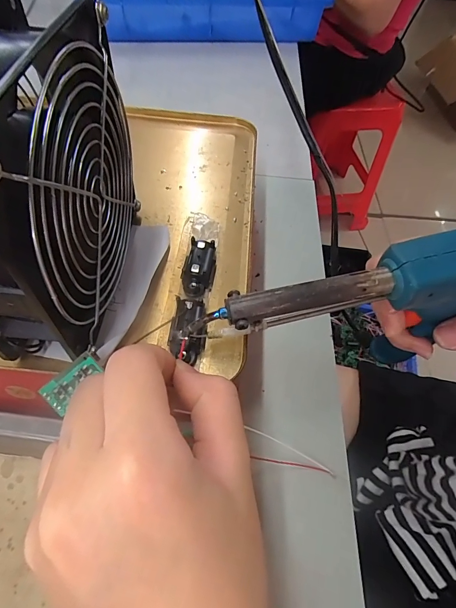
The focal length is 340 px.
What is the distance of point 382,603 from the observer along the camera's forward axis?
0.304 m

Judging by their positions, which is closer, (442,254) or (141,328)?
(442,254)

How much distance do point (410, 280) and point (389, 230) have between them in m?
1.382

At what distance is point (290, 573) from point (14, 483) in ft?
0.525

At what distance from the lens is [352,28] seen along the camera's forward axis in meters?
0.776

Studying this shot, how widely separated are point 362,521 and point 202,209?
31.7 cm

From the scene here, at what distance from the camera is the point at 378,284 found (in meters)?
0.165

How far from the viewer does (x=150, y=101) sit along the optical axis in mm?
474

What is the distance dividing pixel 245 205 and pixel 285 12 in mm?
439

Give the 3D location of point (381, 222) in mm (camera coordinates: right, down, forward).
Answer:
(620, -335, 1388)

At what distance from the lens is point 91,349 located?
6.66 inches

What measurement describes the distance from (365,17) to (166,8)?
53.3 cm

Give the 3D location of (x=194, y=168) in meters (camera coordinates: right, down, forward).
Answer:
(-0.026, -0.105, 0.259)

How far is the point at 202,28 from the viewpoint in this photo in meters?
0.484

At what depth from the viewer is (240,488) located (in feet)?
0.404

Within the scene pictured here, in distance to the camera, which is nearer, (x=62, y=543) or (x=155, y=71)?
(x=62, y=543)

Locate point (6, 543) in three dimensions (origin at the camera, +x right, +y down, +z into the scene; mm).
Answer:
(-114, 122, 184)

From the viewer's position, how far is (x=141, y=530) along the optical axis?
0.309 ft

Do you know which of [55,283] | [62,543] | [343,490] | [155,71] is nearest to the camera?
[62,543]

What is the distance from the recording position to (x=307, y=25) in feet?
1.644

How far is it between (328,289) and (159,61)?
47.9 centimetres

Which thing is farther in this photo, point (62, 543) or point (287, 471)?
point (287, 471)

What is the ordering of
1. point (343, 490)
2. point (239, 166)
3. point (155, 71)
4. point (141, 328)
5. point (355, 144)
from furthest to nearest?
point (355, 144)
point (155, 71)
point (239, 166)
point (343, 490)
point (141, 328)
